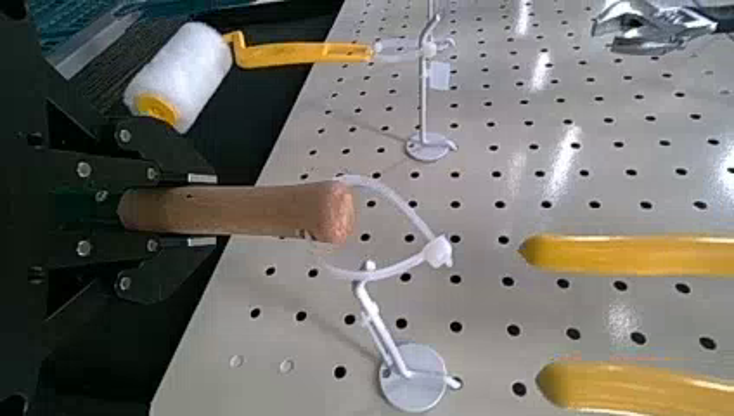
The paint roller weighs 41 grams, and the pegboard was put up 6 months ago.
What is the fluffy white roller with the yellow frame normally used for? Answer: Spreading paint on surfaces
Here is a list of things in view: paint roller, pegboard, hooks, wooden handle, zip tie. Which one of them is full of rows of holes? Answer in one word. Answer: Pegboard
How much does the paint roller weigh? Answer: 41 grams
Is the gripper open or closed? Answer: The gripper is closed around a brown handle.
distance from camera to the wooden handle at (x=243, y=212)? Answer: 10.9cm
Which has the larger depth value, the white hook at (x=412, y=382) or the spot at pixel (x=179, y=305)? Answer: the spot at pixel (x=179, y=305)
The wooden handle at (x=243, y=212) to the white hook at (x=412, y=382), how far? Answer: 12.3cm
